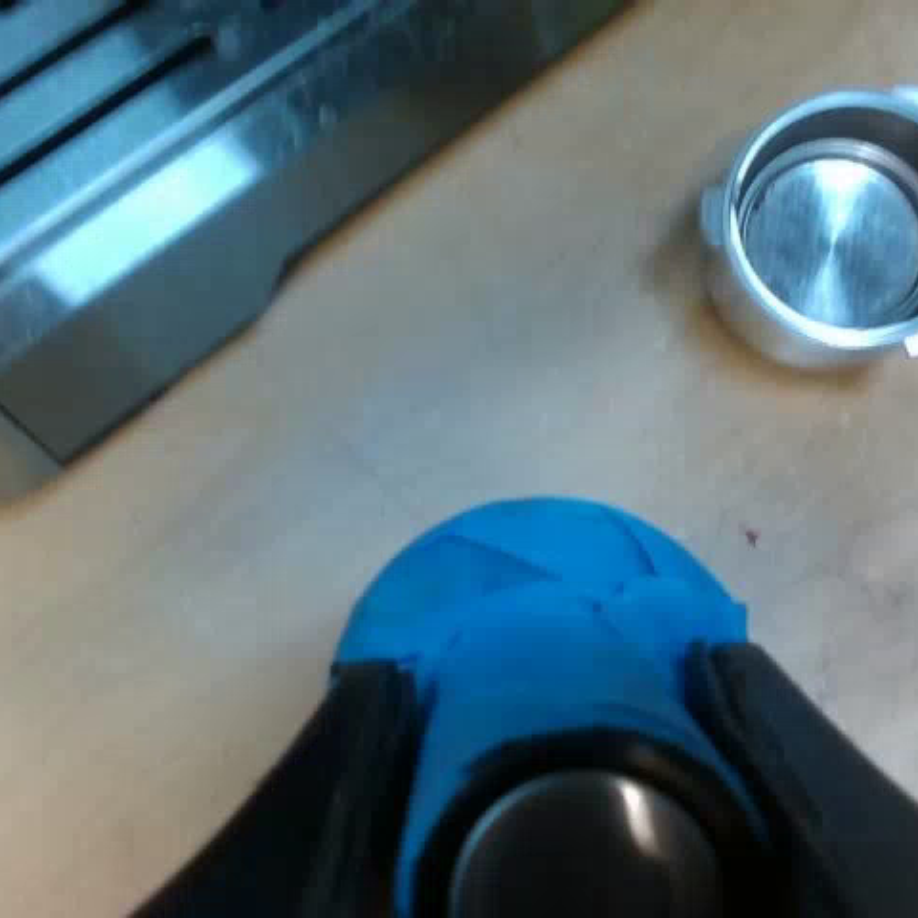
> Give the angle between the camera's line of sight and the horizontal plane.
74°
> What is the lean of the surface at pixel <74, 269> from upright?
67°
